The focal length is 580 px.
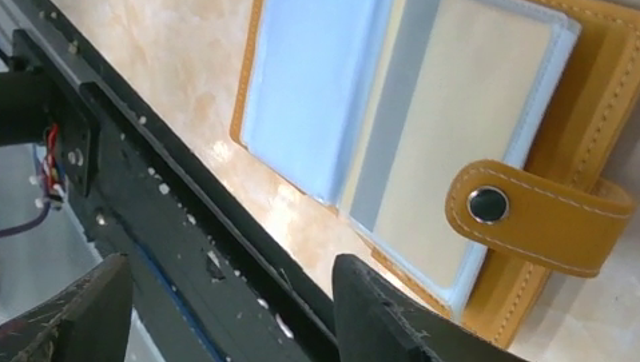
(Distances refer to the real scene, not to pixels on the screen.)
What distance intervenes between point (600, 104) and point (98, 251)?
38.8 cm

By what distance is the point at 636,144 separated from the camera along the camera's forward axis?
6.11 inches

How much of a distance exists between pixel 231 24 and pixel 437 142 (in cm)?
13.5

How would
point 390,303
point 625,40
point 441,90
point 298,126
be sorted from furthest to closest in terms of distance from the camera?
point 298,126 > point 441,90 > point 625,40 > point 390,303

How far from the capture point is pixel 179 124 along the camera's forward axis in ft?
1.080

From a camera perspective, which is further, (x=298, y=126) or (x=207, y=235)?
(x=207, y=235)

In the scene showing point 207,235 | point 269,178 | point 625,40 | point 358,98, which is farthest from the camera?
point 207,235

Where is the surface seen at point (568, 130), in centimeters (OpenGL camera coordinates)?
(6.3, 1.3, -15.6)

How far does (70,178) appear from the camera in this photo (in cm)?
45.7

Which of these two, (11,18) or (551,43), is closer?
(551,43)

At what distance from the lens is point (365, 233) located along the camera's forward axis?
214mm

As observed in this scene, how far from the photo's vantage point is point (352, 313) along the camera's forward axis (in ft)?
0.406

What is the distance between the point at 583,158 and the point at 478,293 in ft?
0.168

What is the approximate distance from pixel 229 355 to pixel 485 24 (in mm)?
236

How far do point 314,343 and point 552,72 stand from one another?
17.1 centimetres

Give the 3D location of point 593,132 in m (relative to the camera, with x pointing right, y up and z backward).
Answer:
(0.067, 0.012, -0.151)

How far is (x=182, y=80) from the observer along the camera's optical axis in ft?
1.040

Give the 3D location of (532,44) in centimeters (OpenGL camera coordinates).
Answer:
(5.4, 3.5, -15.6)

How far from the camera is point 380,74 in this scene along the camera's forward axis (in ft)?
0.647

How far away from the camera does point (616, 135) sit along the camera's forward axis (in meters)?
0.148

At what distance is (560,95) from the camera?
156 mm

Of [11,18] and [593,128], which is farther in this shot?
[11,18]

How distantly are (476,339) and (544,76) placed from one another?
0.085 metres
